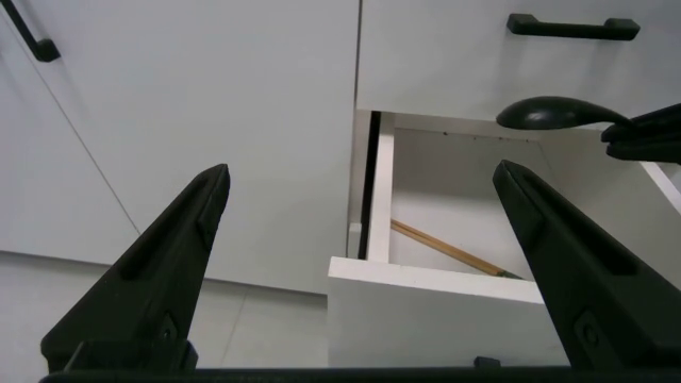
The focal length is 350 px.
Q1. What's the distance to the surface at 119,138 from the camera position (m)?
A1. 0.481 meters.

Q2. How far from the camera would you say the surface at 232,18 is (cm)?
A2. 35.1 centimeters.

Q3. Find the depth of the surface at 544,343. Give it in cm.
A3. 28.2 centimeters.

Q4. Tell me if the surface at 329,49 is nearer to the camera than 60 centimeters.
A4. Yes.

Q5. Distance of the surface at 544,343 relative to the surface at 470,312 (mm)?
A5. 74 millimeters.

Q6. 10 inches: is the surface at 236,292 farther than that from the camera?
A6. Yes.

